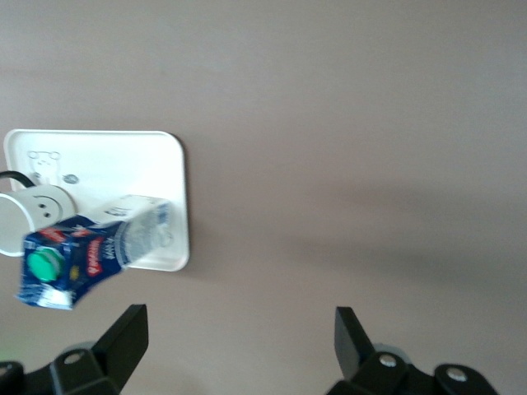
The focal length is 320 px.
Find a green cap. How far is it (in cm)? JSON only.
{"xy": [44, 262], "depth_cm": 30.9}
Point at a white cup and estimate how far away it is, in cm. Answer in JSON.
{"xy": [31, 209], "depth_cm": 45.0}
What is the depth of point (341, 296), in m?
0.48
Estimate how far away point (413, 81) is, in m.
0.39
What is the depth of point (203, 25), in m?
0.42
